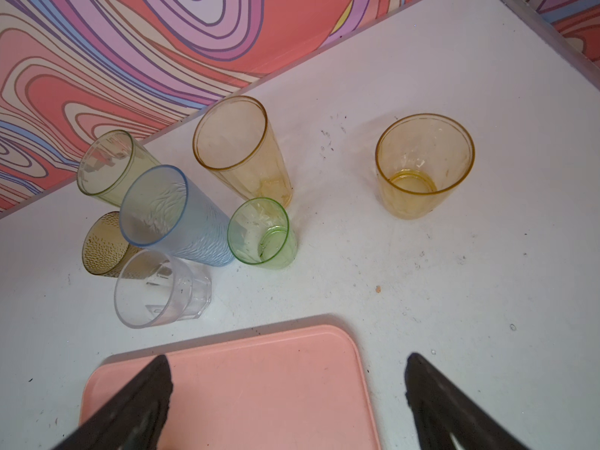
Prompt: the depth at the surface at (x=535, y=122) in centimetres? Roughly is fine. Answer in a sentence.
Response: Its depth is about 32 centimetres.

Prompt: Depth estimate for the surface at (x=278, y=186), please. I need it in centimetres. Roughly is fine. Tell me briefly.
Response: Approximately 31 centimetres.

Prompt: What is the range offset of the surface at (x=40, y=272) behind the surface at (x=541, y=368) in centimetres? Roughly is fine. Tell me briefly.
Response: Something like 19 centimetres.

